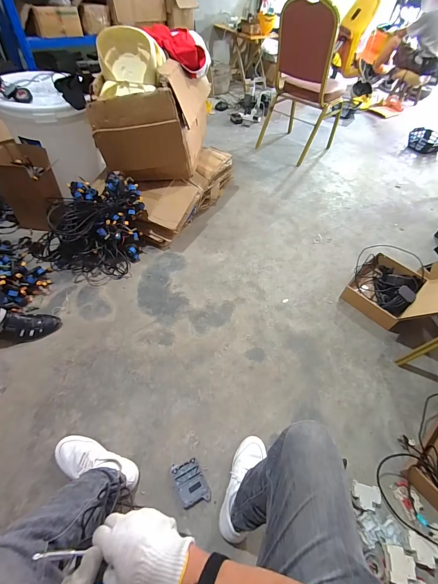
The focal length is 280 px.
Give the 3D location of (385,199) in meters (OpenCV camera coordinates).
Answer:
(1.065, -0.593, 1.778)

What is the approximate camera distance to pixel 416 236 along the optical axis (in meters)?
1.540

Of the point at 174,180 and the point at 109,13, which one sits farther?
the point at 109,13

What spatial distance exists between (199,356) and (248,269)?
20.96 inches

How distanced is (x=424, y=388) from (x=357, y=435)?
0.360 meters

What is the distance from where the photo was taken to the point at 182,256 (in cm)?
138.3

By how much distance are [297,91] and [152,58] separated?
46.04 inches

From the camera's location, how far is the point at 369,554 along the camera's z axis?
0.749 metres

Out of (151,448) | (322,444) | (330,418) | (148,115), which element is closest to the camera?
(322,444)

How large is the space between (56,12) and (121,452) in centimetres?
268.4

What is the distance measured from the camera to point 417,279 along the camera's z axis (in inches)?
51.59

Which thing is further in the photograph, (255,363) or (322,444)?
(255,363)

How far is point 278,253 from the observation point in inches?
58.03

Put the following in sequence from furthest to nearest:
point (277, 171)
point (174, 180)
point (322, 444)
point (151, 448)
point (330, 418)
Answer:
point (277, 171), point (174, 180), point (330, 418), point (151, 448), point (322, 444)

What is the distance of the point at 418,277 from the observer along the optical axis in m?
1.308

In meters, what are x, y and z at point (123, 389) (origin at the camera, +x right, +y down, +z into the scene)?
(-0.337, 0.347, 0.986)

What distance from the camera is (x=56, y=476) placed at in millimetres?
804

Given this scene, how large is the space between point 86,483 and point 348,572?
564 millimetres

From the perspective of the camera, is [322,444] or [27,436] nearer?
[322,444]

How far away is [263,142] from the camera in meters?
2.278

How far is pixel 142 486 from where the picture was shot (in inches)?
31.50

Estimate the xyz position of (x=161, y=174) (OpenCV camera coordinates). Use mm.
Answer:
(-273, -562, 1330)

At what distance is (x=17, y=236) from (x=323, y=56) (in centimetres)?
193.4
